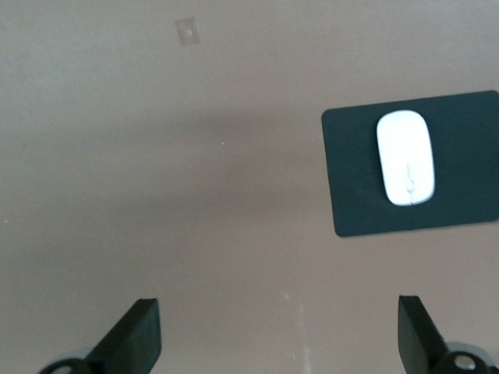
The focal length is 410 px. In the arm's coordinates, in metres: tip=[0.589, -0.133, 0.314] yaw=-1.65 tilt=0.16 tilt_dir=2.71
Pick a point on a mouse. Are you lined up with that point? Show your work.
Mouse: pixel (403, 136)
Going straight down, the gripper lands at: (313, 138)
Offset right in the image ≈ 0.104 m
Offset up in the image ≈ 0.003 m
Image right, in the arm's axes = (cos(yaw), sin(yaw)) = (cos(-1.65), sin(-1.65)) = (-0.079, -0.997)
Image up, in the arm's axes = (-sin(yaw), cos(yaw)) = (0.997, -0.079)
Move = offset right * image right + offset up * image up = 0.104 * (-0.079, -0.997) + 0.003 * (0.997, -0.079) = (-0.005, -0.104) m
Target = tip + move = (0.589, -0.133) + (-0.005, -0.104) = (0.584, -0.237) m
Distance to move = sqrt((-0.005)^2 + (-0.104)^2) = 0.104 m
Lined up (within 0.02 m)? 0.104 >= 0.02, so no
